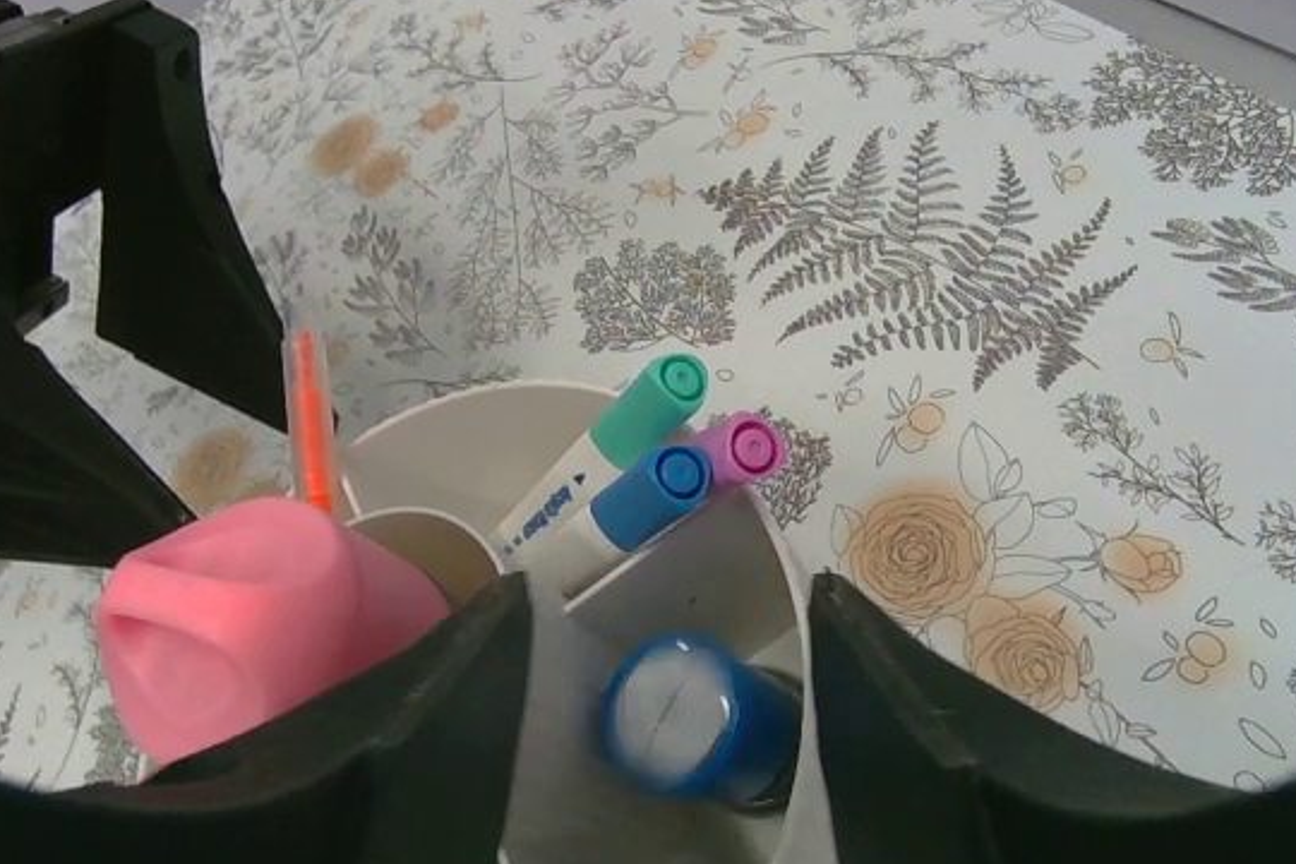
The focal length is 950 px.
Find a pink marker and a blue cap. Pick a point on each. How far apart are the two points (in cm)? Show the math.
Pink marker: at (742, 447), depth ≈ 15.6 cm
Blue cap: at (668, 478), depth ≈ 15.8 cm
Difference across the image ≈ 1.3 cm
Depth difference = 15.8 - 15.6 = 0.2 cm
Total distance = sqrt(difference across the image^2 + depth difference^2) = sqrt(1.3^2 + 0.2^2) = 1.3 cm
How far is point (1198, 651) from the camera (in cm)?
22.7
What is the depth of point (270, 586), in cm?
12.8
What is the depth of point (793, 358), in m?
0.310
